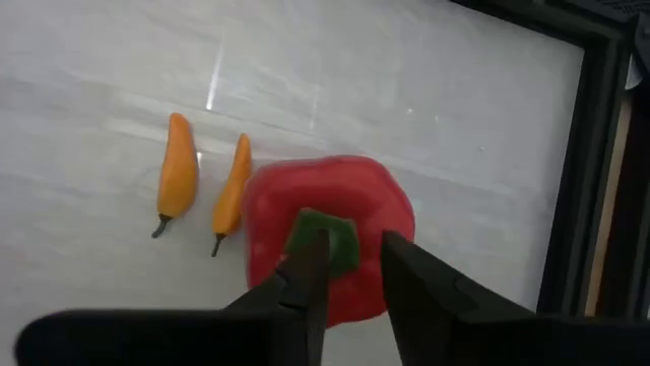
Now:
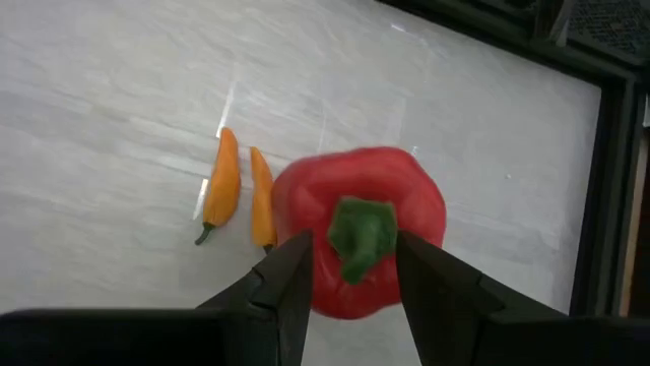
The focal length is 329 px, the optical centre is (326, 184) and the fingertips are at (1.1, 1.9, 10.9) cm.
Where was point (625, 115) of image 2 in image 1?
[606, 76]
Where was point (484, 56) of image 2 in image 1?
[470, 21]
